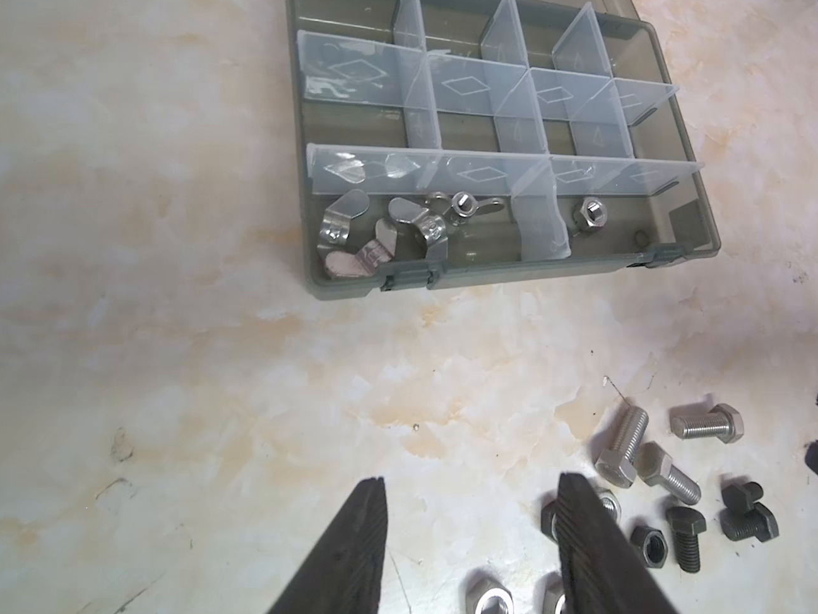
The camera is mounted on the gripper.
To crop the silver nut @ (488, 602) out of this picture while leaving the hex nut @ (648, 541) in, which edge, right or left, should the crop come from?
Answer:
Left
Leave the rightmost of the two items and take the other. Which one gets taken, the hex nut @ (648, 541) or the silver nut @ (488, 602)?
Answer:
The silver nut
